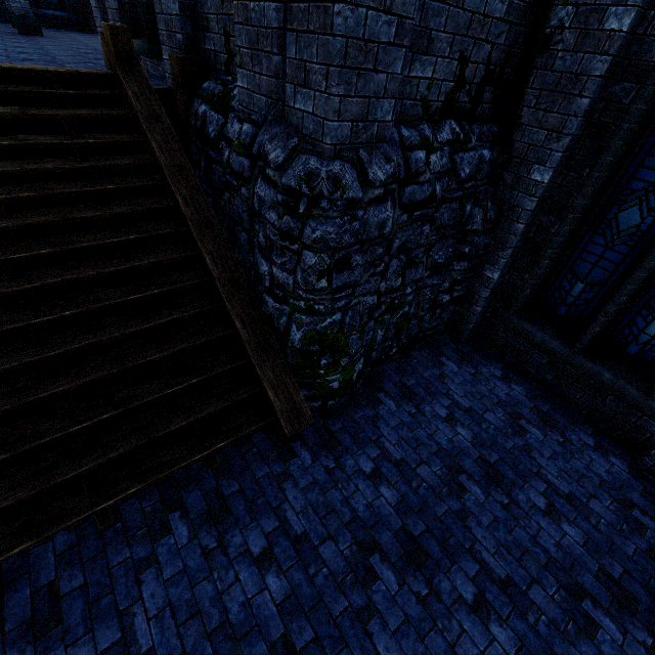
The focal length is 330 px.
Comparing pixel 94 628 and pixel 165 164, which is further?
pixel 165 164

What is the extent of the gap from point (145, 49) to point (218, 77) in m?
2.77

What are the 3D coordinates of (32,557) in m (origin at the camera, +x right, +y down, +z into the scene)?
(-2.75, 2.14, 3.05)

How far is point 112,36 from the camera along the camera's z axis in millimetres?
4547

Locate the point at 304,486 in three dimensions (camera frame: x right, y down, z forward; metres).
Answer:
(-0.27, 1.85, 3.80)

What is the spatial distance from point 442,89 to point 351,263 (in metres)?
2.27

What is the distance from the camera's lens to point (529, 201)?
4.48 m

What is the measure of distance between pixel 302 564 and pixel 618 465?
4.43 m

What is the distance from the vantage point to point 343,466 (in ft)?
13.3

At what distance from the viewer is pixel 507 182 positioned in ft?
15.2

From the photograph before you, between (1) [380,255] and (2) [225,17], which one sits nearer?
(1) [380,255]

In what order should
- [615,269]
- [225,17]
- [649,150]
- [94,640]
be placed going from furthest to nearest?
[615,269]
[225,17]
[649,150]
[94,640]

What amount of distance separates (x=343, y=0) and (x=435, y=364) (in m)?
4.71

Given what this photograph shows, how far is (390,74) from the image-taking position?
2936 millimetres

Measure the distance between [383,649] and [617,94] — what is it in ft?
20.2

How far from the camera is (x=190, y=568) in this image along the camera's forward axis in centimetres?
311

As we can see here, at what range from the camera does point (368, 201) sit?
3.39 m

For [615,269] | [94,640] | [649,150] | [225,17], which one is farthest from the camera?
[615,269]

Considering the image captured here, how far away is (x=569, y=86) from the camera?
3.78 meters

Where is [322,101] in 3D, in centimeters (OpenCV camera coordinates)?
(-4, -197, 286)

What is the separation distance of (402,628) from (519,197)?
205 inches

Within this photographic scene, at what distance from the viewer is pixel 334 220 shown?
10.6ft

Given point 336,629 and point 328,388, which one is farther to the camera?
point 328,388
